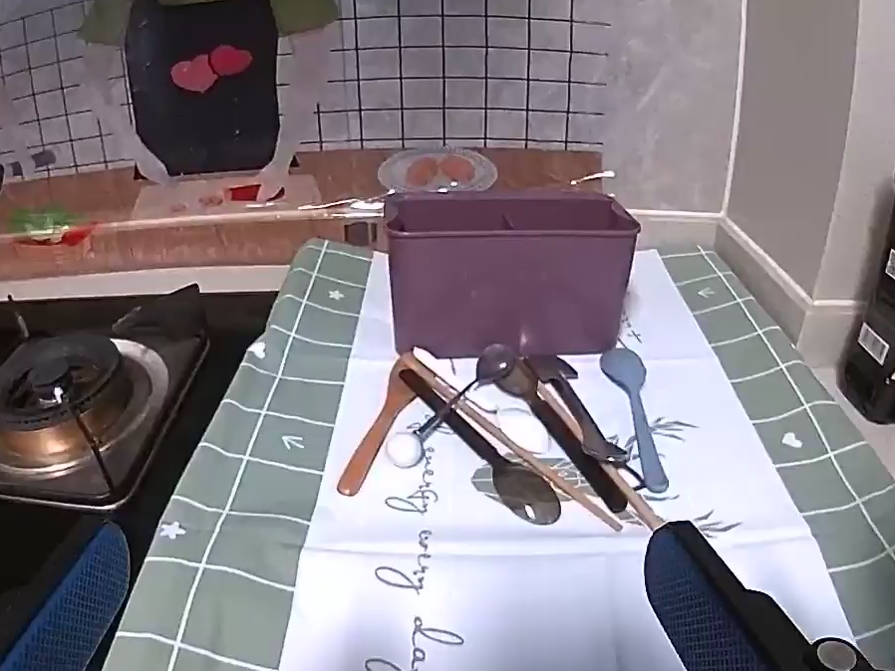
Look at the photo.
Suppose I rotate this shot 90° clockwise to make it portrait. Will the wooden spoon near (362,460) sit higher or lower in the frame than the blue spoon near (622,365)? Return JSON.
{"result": "higher"}
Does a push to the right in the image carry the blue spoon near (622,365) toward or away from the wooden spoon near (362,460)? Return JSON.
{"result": "away from"}
